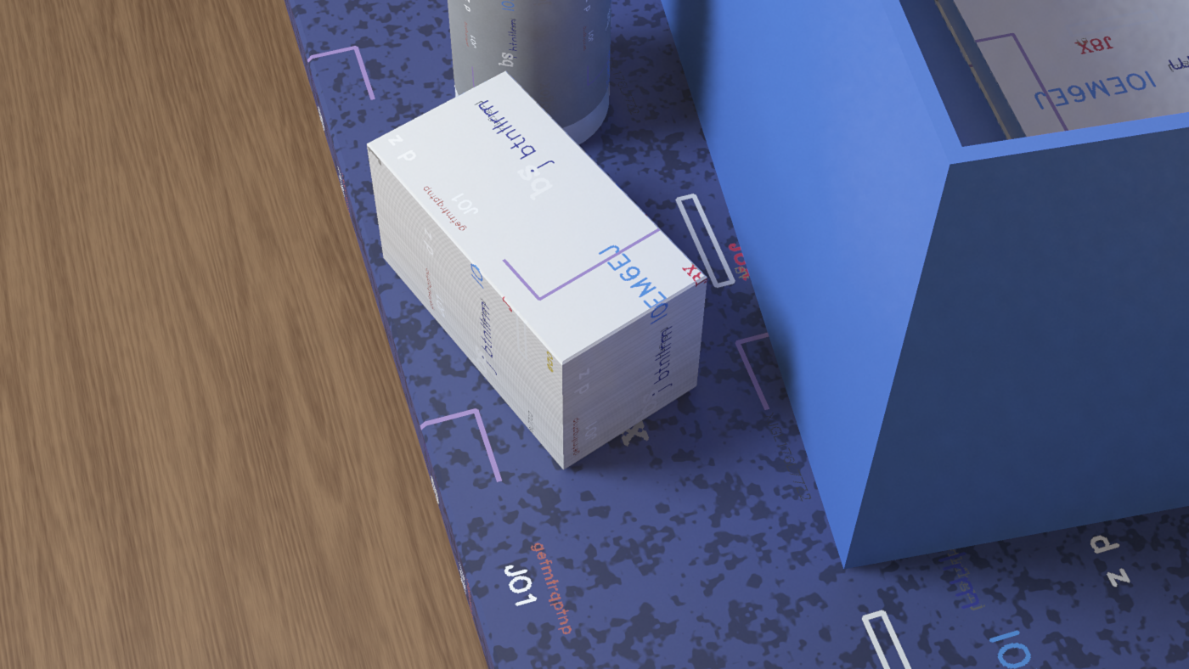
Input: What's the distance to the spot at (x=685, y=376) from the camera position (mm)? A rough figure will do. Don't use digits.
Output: six hundred sixty-one millimetres
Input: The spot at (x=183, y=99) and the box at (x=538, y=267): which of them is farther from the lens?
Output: the spot at (x=183, y=99)
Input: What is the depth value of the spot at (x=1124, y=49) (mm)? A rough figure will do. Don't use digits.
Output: seven hundred fifty-one millimetres
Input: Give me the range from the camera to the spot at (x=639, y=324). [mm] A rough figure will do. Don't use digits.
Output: six hundred nine millimetres
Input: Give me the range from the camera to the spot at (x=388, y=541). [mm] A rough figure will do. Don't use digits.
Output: one thousand six hundred eighty-five millimetres
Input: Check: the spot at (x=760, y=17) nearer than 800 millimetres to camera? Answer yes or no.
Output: yes
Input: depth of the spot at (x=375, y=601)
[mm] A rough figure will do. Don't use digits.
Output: one thousand six hundred forty-eight millimetres
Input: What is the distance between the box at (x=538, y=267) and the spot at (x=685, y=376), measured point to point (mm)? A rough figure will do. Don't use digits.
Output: seventy-nine millimetres
